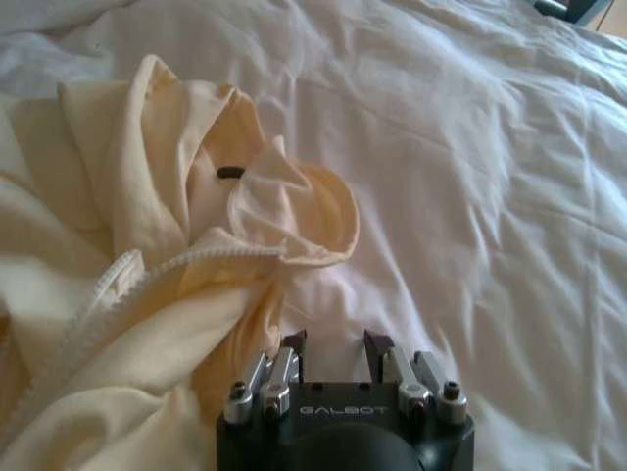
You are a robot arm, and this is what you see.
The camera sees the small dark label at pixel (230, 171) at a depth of 11.0 in.
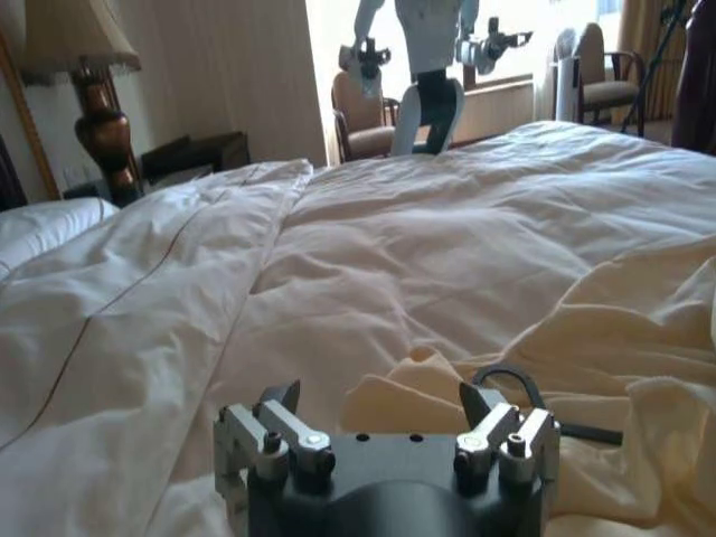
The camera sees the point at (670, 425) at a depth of 10.7 in.
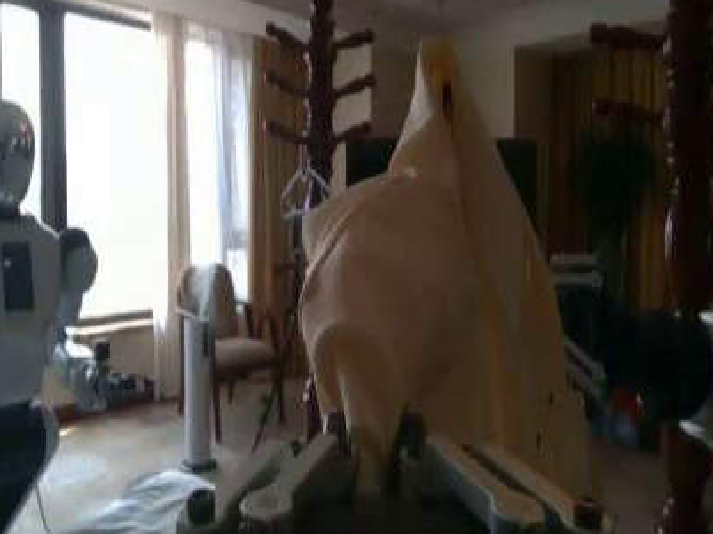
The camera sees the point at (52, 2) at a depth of 164.9 in.
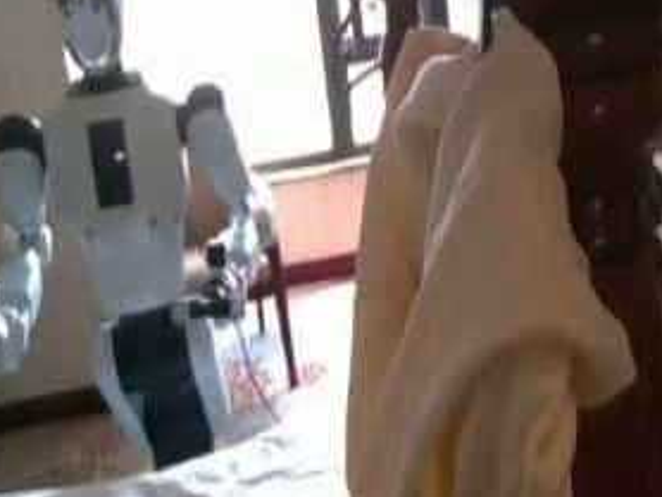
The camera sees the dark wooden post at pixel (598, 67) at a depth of 10.8 in.
